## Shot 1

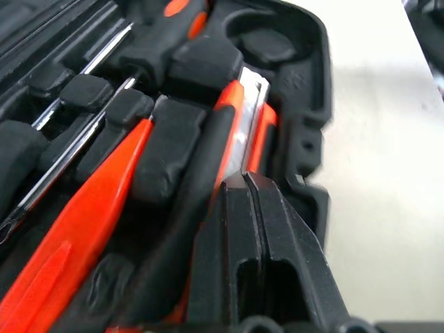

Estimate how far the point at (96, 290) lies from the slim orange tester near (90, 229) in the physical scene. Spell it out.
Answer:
Two centimetres.
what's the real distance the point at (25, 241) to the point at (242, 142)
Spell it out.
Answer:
Nine centimetres.
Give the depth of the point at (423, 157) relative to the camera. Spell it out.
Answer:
Fifteen centimetres.
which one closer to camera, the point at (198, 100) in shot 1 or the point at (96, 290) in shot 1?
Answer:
The point at (96, 290) in shot 1.
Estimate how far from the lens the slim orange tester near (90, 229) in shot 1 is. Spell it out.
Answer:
Nine centimetres.
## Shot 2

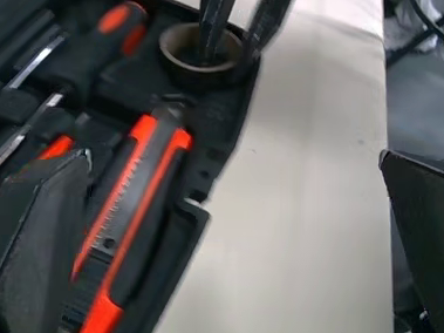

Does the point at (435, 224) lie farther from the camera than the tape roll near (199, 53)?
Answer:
No.
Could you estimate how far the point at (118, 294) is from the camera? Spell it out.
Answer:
Eighteen centimetres.
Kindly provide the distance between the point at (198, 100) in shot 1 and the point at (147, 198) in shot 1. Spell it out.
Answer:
Seven centimetres.
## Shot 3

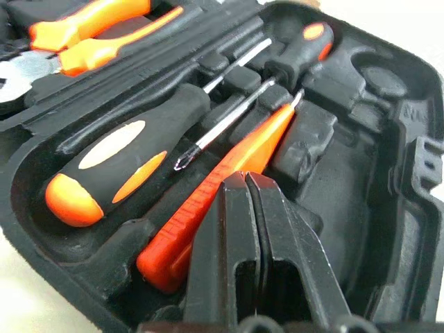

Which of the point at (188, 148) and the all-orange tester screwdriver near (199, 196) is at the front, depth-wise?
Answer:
The all-orange tester screwdriver near (199, 196).
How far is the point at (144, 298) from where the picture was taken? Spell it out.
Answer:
Nine centimetres.
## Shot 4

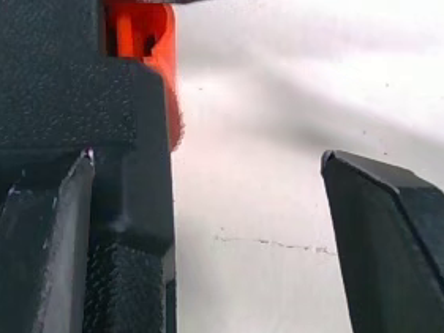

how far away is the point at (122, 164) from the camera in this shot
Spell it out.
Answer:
Eleven centimetres.
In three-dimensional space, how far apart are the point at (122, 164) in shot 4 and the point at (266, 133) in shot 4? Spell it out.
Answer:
Nine centimetres.
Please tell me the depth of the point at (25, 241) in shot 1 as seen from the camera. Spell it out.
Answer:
Nine centimetres.
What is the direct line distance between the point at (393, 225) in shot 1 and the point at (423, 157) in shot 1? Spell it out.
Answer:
Five centimetres.
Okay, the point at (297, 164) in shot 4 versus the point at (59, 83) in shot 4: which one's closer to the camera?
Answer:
The point at (59, 83) in shot 4.
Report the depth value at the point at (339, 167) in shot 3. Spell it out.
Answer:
Fourteen centimetres.
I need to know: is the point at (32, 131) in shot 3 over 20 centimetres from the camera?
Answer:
No.
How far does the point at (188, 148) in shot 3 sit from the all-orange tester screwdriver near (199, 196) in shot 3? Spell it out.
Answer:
Three centimetres.
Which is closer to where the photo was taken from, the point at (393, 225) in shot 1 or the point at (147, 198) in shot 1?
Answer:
The point at (147, 198) in shot 1.
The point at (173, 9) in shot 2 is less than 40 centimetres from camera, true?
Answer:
Yes.
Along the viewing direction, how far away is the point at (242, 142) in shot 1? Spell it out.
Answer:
Eleven centimetres.
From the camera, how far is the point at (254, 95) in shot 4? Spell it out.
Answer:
Twenty centimetres.
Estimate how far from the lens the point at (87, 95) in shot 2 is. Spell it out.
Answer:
Twenty-four centimetres.
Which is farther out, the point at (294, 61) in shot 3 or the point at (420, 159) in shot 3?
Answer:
The point at (294, 61) in shot 3.
